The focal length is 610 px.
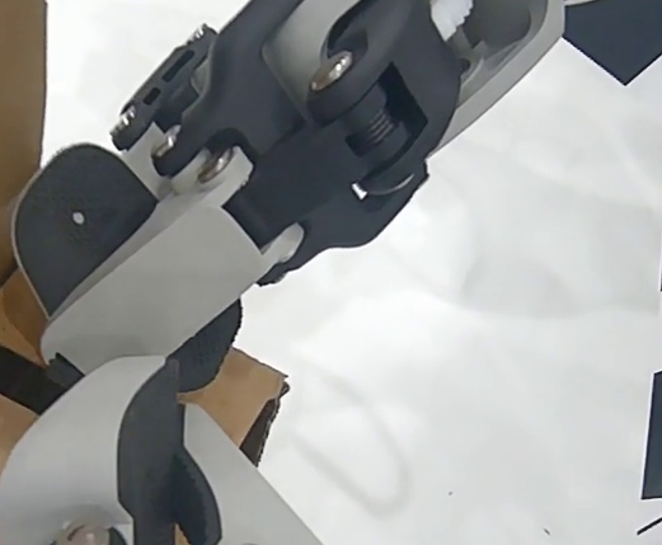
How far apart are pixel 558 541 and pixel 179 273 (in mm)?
257

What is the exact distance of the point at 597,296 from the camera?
1.340 ft

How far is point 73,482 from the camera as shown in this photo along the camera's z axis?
0.083 metres

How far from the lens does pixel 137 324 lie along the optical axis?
4.65 inches

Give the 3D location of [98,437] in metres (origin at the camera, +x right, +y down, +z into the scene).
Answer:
(-0.035, 0.025, 0.088)

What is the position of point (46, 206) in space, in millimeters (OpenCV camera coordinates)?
(-58, -15, 122)

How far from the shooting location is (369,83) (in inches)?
4.30

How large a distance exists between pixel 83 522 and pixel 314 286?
0.227 meters

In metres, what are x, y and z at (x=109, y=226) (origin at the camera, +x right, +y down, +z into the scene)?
(-0.046, -0.011, 0.129)

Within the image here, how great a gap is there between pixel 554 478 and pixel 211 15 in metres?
0.305

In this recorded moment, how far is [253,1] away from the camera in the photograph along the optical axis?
0.392ft

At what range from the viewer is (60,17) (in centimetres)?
31.3

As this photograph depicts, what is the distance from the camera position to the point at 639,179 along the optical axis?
1.653 feet

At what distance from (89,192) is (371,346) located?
193 mm

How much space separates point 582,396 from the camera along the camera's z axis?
0.356 meters

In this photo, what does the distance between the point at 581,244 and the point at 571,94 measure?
142mm

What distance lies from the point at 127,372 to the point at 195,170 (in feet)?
0.134

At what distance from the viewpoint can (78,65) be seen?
0.301m
